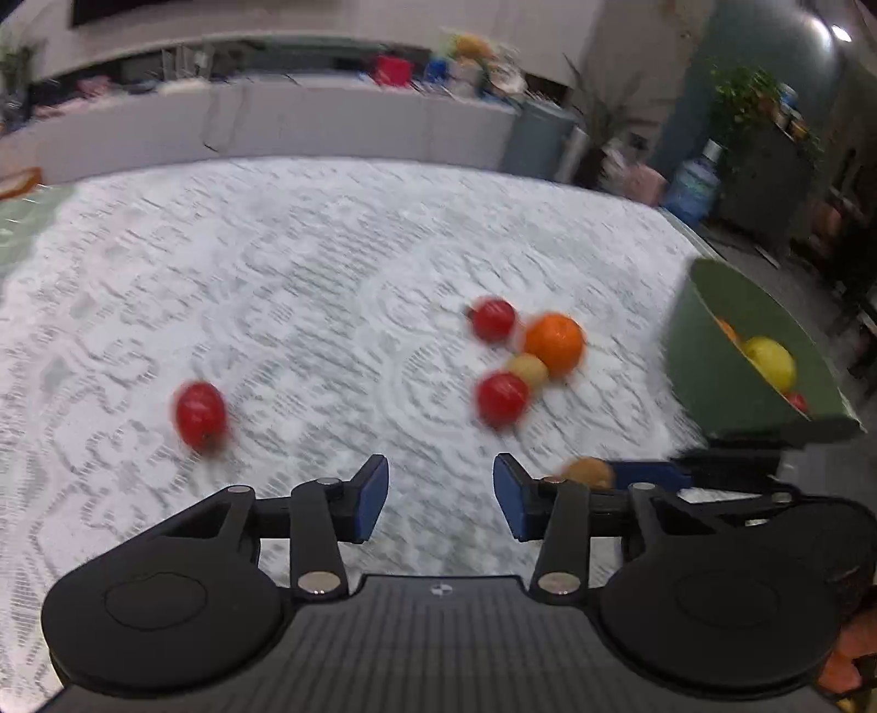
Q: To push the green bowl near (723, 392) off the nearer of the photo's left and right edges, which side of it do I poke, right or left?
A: left
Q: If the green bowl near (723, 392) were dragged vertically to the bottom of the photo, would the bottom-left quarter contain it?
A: no
